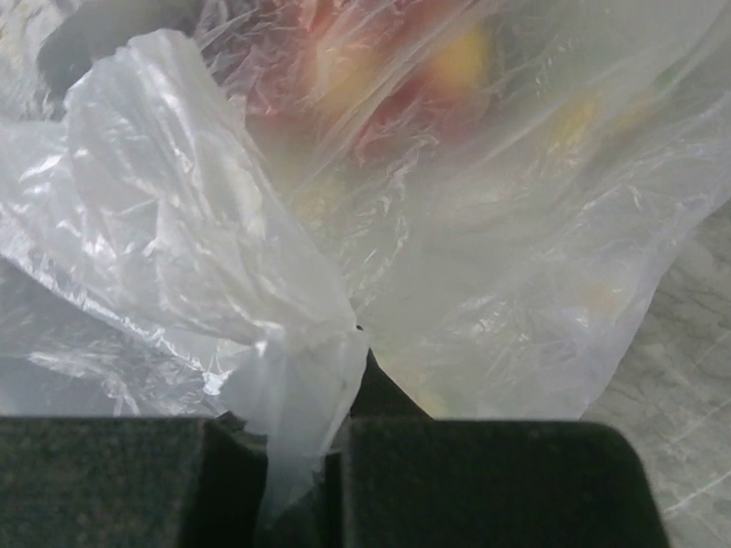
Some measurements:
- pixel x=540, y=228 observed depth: 8.7 in
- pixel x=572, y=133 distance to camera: 8.0 in
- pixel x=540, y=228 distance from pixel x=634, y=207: 1.5 in
